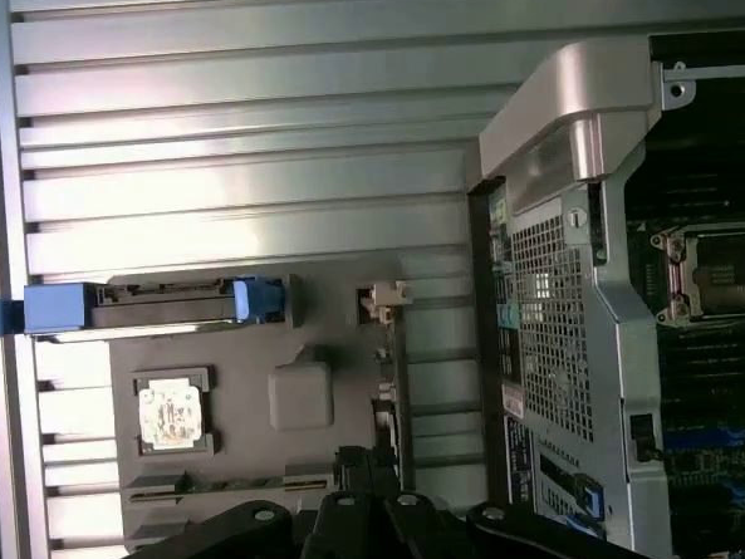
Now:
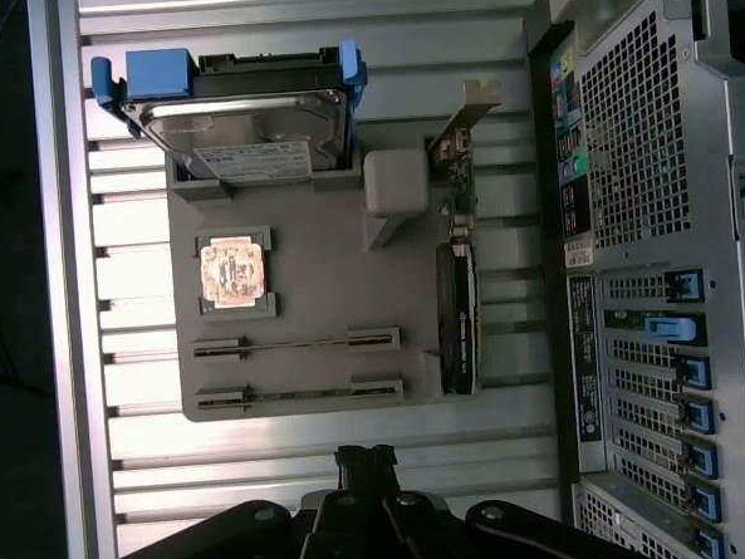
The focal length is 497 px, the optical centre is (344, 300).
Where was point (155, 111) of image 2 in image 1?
[58, 337]
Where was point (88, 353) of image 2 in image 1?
[31, 487]
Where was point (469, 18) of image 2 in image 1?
[410, 150]
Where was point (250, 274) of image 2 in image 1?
[188, 417]
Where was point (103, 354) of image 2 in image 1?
[47, 488]
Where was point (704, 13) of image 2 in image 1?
[603, 239]
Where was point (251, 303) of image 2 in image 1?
[189, 444]
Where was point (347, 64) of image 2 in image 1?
[240, 305]
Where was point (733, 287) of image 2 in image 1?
[625, 523]
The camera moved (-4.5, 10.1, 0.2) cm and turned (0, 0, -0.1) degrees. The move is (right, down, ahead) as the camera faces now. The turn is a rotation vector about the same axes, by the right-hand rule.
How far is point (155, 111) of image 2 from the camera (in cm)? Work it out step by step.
In image 1: (58, 337)
Lens distortion: small
Without the rotation = (58, 337) rotated by (0, 0, 0.1) degrees = (58, 337)
Disparity in y = 337 - 111 = 226 px
Pixels from centre = 337 - 300 = 37 px
Depth = (focal length * move down - pixels from centre * move ahead) / disparity = (497 * 10.1 - 37 * 0.2) / 226 = (5019.7 - 7.4) / 226 = 5012.3 / 226 = 22.2 cm
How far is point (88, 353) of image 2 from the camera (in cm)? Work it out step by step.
In image 1: (31, 487)
Lens distortion: small
Without the rotation = (31, 487) rotated by (0, 0, 0.1) degrees = (31, 486)
Disparity in y = 486 - 353 = 133 px
Pixels from centre = 486 - 300 = 186 px
Depth = (focal length * move down - pixels from centre * move ahead) / disparity = (497 * 10.1 - 186 * 0.2) / 133 = (5019.7 - 37.2) / 133 = 4982.5 / 133 = 37.5 cm
